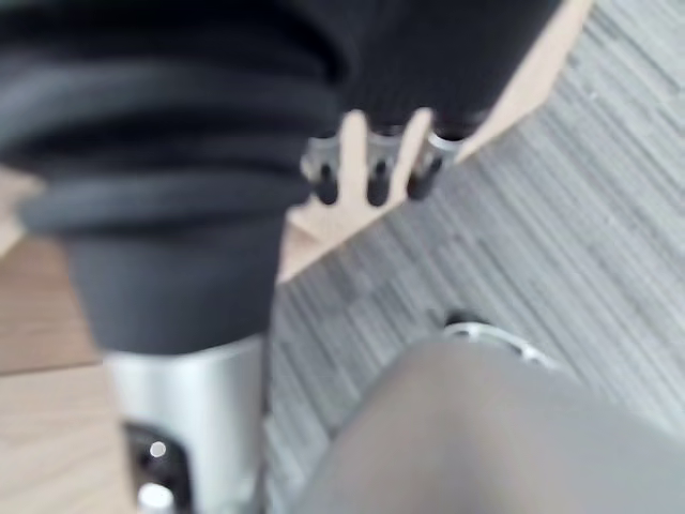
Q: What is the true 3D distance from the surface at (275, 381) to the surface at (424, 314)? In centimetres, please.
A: 33.6 centimeters.
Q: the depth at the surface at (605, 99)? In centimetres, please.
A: 54.5 centimeters.
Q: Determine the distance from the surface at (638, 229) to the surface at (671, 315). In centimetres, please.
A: 14.4 centimeters.
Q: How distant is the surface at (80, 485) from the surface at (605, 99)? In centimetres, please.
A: 100.5 centimeters.
